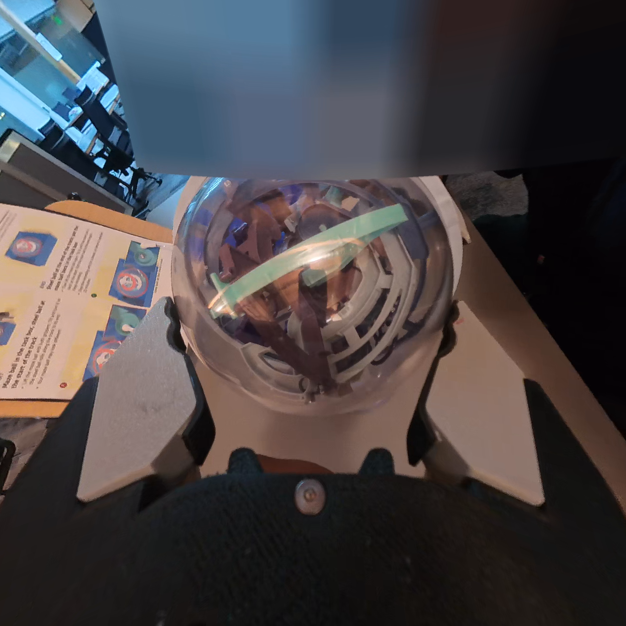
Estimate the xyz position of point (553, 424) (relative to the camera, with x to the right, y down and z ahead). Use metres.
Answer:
(0.061, 0.028, 0.067)

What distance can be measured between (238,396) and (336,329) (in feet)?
1.027

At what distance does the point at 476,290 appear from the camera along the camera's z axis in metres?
0.279

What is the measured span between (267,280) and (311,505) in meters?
0.072

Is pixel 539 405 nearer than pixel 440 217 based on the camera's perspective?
Yes

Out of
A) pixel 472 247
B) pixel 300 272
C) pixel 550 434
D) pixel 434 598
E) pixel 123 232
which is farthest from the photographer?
pixel 123 232

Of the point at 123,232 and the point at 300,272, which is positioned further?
the point at 123,232

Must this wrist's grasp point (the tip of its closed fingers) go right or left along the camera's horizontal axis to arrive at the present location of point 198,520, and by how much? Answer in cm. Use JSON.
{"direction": "left", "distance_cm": 2.0}

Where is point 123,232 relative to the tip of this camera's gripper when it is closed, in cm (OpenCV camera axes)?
(-32.8, -12.4, 30.1)

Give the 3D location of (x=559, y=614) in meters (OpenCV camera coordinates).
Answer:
(0.036, 0.044, 0.039)

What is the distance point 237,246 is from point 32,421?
134.19 inches

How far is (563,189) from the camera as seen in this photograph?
212mm

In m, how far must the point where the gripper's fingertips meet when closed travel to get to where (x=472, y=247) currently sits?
0.242

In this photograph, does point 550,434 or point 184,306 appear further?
point 184,306

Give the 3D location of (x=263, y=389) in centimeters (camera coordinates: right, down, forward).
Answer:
(-2.2, 3.4, 11.6)

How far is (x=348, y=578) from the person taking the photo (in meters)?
0.041

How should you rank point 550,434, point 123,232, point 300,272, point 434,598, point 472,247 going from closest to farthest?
point 434,598 → point 550,434 → point 300,272 → point 472,247 → point 123,232

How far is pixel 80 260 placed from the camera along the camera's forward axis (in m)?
0.392

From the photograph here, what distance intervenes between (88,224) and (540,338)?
621 mm

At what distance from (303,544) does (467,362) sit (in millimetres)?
70

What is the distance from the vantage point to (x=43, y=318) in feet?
1.102

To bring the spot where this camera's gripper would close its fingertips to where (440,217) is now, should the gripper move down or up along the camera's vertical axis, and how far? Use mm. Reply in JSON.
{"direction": "up", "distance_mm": 25}

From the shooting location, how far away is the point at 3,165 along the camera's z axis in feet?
2.119

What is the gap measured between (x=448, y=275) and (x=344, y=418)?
8.77 inches

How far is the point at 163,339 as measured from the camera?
0.094m

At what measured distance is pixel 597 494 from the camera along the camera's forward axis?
5.4 cm

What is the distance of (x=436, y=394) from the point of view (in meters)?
0.074
